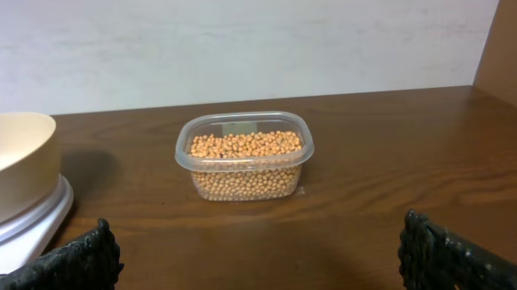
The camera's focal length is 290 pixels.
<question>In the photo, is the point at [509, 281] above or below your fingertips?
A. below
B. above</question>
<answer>A</answer>
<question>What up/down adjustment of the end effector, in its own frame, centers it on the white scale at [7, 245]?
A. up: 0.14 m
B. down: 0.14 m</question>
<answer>B</answer>
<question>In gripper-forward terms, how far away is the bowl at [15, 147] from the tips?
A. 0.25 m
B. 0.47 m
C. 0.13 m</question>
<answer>A</answer>
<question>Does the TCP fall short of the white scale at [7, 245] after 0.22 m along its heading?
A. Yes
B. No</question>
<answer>B</answer>
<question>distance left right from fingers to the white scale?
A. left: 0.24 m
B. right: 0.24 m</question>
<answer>A</answer>
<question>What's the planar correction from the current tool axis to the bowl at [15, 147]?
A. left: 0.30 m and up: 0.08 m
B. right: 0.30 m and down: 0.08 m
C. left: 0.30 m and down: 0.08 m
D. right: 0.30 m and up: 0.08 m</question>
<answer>C</answer>
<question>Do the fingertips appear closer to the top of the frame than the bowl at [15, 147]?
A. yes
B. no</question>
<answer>B</answer>
